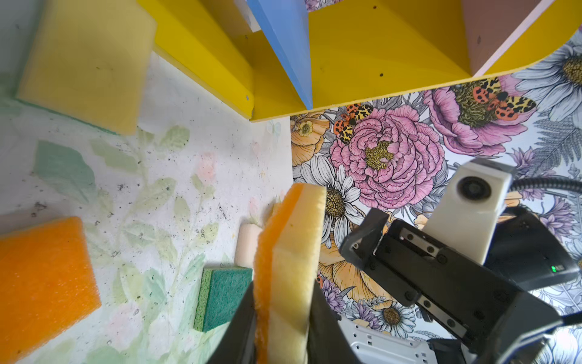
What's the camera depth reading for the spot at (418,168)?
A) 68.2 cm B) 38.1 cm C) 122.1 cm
A)
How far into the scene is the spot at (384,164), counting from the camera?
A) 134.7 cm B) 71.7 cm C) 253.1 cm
B)
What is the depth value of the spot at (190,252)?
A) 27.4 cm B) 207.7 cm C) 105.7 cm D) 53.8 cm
A)
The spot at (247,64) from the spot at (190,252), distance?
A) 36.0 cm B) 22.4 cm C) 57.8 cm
A)
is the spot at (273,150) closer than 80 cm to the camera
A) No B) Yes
B)
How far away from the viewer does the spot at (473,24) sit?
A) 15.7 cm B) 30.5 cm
B)
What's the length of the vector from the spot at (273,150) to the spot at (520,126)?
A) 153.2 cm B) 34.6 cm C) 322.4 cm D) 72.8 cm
D)
